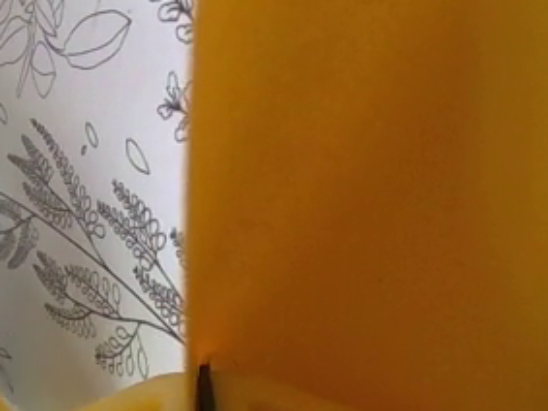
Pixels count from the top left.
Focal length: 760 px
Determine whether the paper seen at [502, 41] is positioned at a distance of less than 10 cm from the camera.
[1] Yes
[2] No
[1]
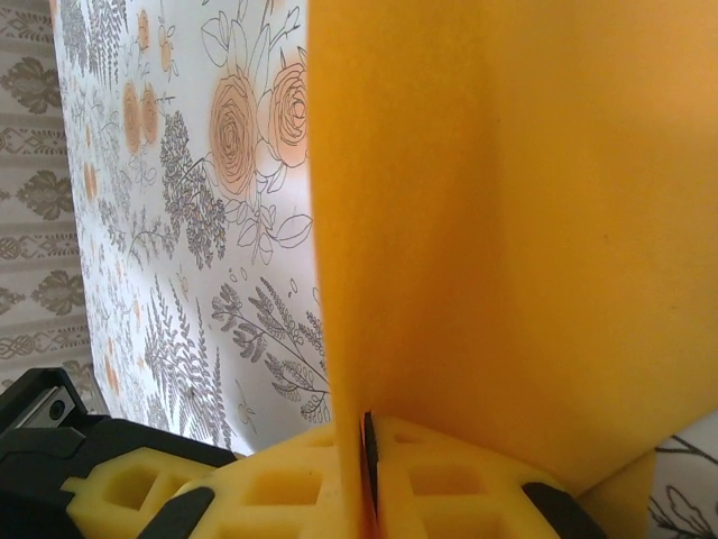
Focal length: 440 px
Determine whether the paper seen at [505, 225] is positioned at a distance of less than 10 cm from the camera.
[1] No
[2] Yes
[2]
